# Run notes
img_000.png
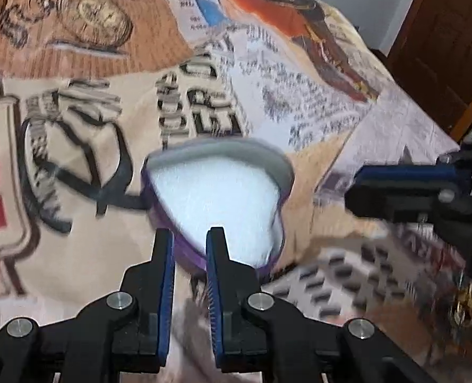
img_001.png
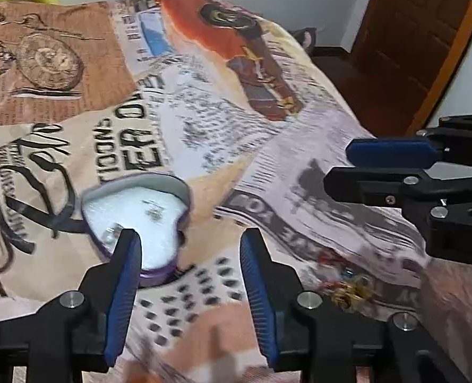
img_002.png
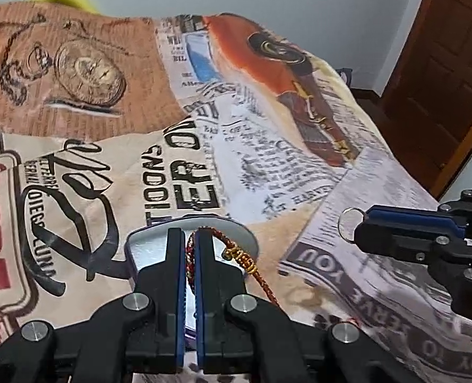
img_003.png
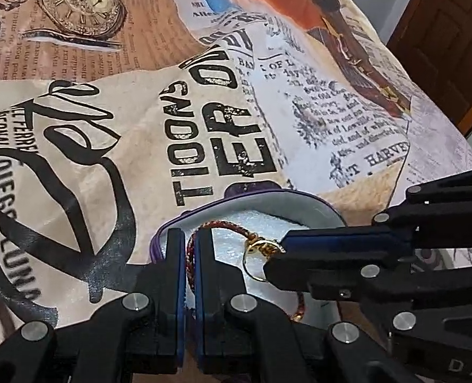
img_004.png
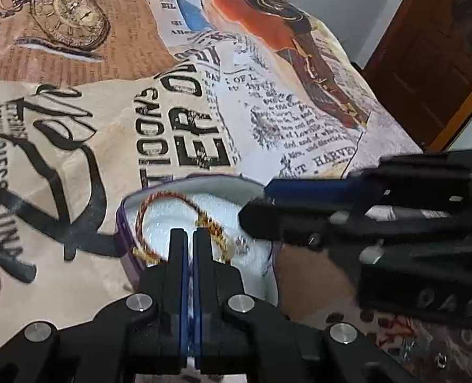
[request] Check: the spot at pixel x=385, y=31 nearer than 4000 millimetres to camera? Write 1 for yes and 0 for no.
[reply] 1
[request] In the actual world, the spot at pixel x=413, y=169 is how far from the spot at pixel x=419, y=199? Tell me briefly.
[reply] Roughly 15 millimetres in a straight line.
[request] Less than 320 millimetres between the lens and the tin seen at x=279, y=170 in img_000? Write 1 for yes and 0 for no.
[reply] 1
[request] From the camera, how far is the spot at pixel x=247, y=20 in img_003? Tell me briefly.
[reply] It's 351 millimetres away.
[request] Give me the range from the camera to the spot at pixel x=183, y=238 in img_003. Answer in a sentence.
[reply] The camera is 114 millimetres from the spot at pixel x=183, y=238 in img_003.
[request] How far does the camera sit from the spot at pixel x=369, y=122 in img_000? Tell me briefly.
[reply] Roughly 314 millimetres from the viewpoint.
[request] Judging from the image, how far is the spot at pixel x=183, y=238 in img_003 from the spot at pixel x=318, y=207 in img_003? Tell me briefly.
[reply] Looks like 88 millimetres.
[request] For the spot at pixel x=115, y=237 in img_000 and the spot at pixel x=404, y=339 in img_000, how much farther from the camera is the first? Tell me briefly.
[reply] My estimate is 38 millimetres.
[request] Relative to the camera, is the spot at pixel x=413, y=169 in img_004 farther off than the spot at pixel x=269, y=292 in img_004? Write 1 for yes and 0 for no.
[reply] 0
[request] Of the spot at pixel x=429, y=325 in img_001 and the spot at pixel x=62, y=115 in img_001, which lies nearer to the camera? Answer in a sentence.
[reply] The spot at pixel x=429, y=325 in img_001 is closer to the camera.
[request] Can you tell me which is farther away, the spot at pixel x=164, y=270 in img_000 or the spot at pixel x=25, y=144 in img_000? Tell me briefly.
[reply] The spot at pixel x=25, y=144 in img_000 is farther.
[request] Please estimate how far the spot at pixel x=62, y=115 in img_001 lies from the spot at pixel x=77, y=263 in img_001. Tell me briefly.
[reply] About 298 millimetres, straight-line.
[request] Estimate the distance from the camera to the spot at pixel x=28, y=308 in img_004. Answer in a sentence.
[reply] The spot at pixel x=28, y=308 in img_004 sits about 136 millimetres away.
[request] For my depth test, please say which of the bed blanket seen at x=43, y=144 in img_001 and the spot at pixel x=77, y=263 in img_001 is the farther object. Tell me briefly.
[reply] It's the bed blanket seen at x=43, y=144 in img_001.
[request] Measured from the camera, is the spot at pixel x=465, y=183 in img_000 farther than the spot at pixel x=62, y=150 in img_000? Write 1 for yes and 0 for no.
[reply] 0
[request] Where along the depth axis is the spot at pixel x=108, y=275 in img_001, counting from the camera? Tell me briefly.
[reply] About 90 millimetres from the camera.
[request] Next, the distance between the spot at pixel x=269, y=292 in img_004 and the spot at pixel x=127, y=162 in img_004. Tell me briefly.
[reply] That's roughly 127 millimetres.
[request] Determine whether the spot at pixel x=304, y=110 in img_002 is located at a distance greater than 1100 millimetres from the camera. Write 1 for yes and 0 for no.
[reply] 0
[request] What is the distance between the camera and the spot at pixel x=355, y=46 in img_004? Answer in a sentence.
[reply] The spot at pixel x=355, y=46 in img_004 sits about 2031 millimetres away.
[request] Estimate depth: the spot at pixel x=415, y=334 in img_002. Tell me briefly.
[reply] I'd say 222 millimetres.
